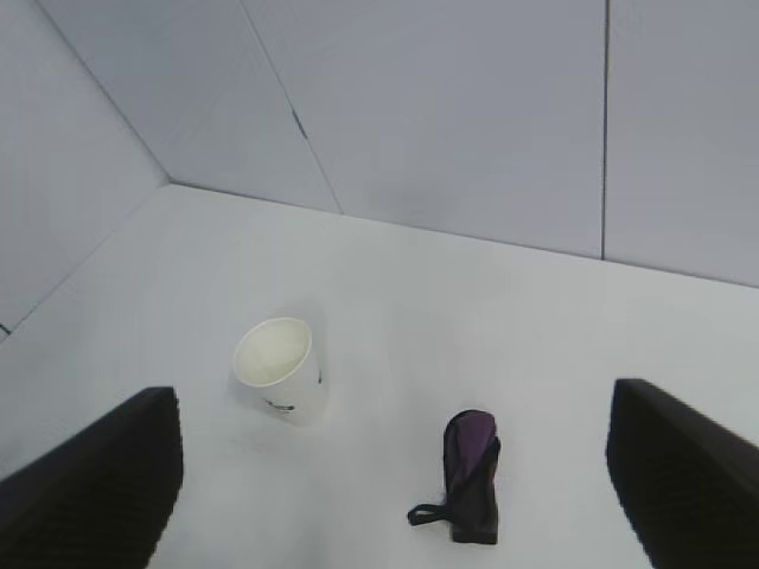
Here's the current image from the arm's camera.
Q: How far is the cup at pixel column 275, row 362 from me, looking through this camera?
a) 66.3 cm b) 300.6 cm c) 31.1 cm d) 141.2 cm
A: a
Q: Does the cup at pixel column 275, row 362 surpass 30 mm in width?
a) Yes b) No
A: a
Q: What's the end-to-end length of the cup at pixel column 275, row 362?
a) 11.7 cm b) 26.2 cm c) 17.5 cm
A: a
